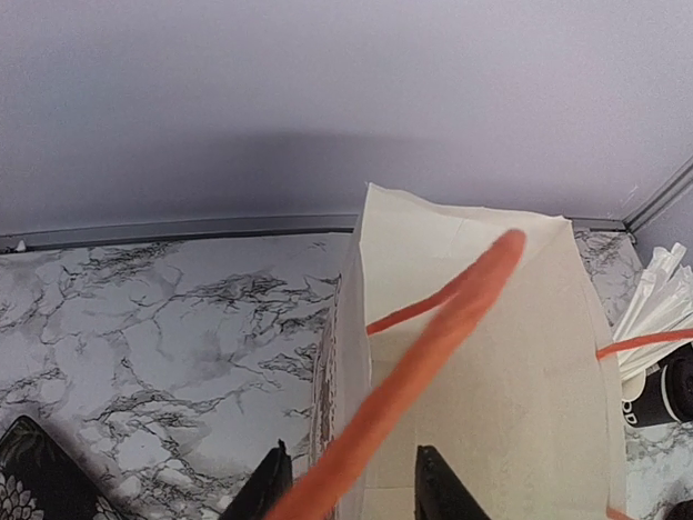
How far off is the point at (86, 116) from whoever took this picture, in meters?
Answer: Maybe 0.287 meters.
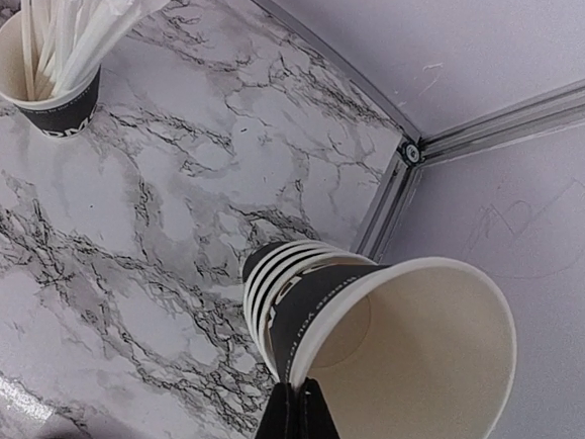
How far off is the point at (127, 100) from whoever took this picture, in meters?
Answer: Maybe 0.301 meters.
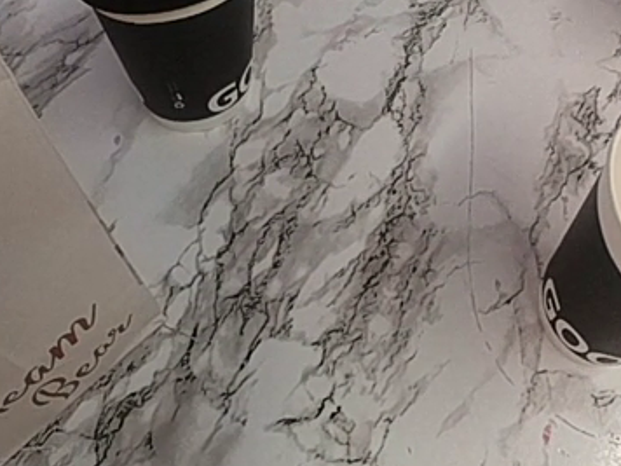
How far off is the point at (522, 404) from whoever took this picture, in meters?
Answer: Maybe 0.254 meters.
